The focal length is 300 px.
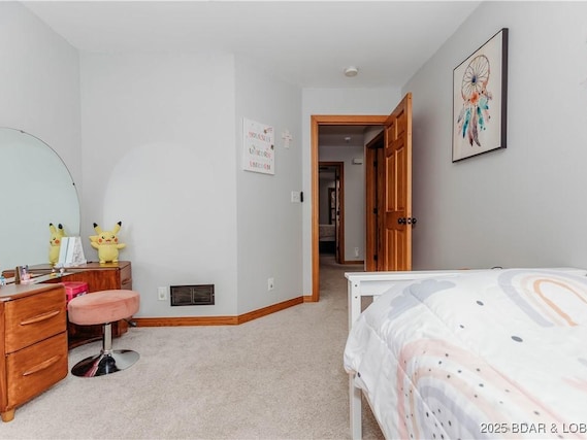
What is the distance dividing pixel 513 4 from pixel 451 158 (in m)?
0.99

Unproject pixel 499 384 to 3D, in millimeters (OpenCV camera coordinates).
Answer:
(401, 320, 584)

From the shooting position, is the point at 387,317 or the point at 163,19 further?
the point at 163,19

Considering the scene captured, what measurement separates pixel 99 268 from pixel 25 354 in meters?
0.87

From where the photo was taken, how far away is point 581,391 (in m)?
0.55

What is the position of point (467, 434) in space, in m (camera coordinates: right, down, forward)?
(0.32, 0.39, 0.55)

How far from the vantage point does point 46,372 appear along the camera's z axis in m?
1.66

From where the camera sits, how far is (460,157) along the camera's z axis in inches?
85.7

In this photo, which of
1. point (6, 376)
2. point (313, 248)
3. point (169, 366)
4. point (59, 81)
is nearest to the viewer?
point (6, 376)

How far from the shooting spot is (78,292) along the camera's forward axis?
214 cm

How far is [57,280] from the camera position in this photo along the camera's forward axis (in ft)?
6.92

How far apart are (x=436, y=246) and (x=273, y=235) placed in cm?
154

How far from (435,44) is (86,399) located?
344cm

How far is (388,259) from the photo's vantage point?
3212 millimetres

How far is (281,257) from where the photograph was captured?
10.6ft

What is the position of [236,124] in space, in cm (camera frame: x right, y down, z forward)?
(-51, -87, 275)

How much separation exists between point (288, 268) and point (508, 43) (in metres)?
2.56

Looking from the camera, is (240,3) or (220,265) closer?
(240,3)

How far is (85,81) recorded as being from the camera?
268 cm

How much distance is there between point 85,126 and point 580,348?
3.39 m

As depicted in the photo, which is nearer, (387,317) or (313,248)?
(387,317)

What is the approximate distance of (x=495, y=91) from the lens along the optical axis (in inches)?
70.0

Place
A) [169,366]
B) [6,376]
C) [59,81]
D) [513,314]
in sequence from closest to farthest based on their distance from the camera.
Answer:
[513,314]
[6,376]
[169,366]
[59,81]
